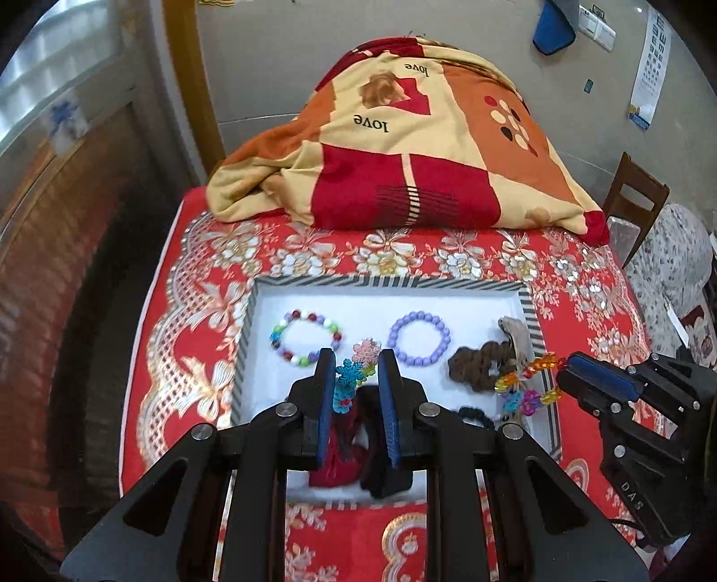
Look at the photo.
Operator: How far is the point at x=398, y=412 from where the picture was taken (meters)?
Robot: Approximately 0.079 meters.
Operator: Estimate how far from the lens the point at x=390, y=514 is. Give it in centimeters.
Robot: Approximately 20.2 centimeters.
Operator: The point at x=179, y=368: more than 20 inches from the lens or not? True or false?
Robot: False.
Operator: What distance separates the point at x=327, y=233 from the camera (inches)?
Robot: Approximately 14.6 inches.
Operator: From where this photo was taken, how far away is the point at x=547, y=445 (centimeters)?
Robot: Approximately 22.0 centimeters.
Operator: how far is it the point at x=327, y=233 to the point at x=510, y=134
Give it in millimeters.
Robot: Approximately 405 millimeters.
